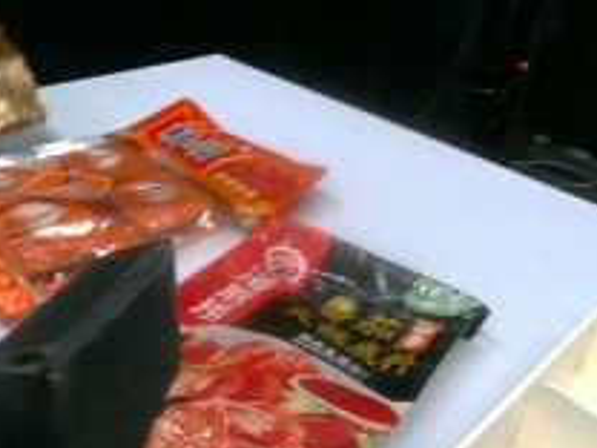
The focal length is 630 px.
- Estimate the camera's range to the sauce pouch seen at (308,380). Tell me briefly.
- 11.1 inches or so.
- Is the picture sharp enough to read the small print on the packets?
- No, the image is rather soft and blurry, so the small print can't be read clearly.
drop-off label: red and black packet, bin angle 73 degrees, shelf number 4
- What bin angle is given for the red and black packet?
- The bin angle given is 73 degrees.
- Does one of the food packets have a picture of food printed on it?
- Yes, the red and black packet has a picture of food printed on it.
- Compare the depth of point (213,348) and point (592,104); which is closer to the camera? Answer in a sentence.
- That would be point (213,348).
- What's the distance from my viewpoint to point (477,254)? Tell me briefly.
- 17.5 inches from the camera.
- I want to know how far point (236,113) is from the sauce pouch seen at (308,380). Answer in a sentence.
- The distance is about 16.1 inches.
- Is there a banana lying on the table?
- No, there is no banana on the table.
